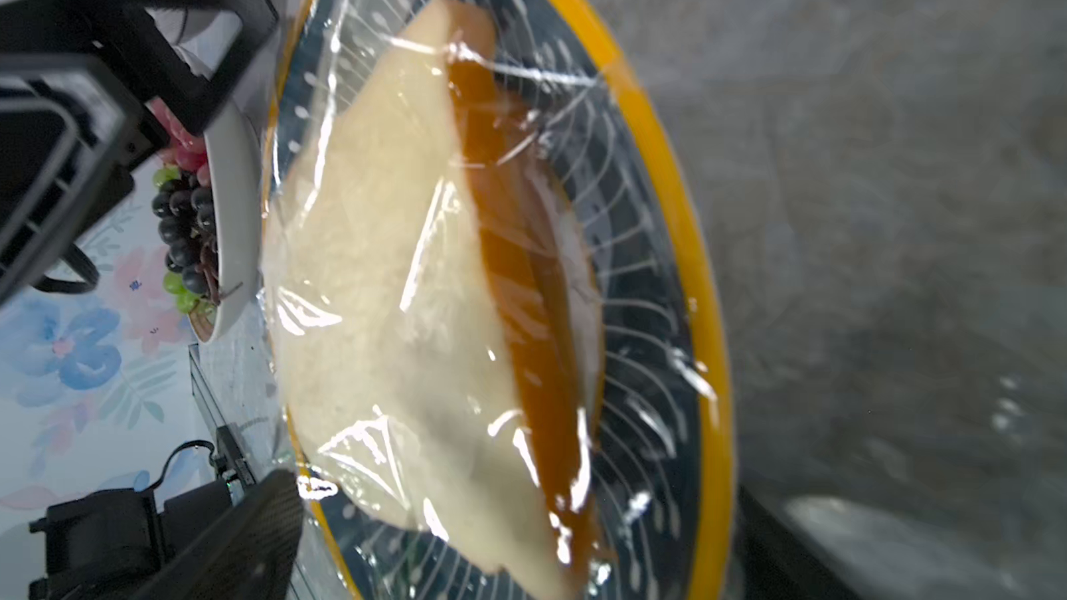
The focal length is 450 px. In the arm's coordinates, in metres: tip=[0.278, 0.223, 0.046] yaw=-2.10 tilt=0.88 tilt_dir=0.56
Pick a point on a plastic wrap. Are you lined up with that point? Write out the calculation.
Plastic wrap: at (490, 306)
Spot straight below the gripper: (509, 492)
Offset right in the image ≈ 0.001 m
Offset up in the image ≈ 0.039 m
Image right, in the arm's axes = (cos(yaw), sin(yaw)) = (cos(-2.10), sin(-2.10)) = (-0.505, -0.863)
Image up, in the arm's axes = (-sin(yaw), cos(yaw)) = (0.863, -0.505)
Move = offset right × image right + offset up × image up = 0.001 × (-0.505, -0.863) + 0.039 × (0.863, -0.505) = (0.033, -0.021) m
Target = tip + move = (0.278, 0.223) + (0.033, -0.021) = (0.311, 0.202) m
Distance to move = √(0.033² + (-0.021)²) = 0.039 m
Lined up (within 0.02 m)? 0.039 ≥ 0.02, so no
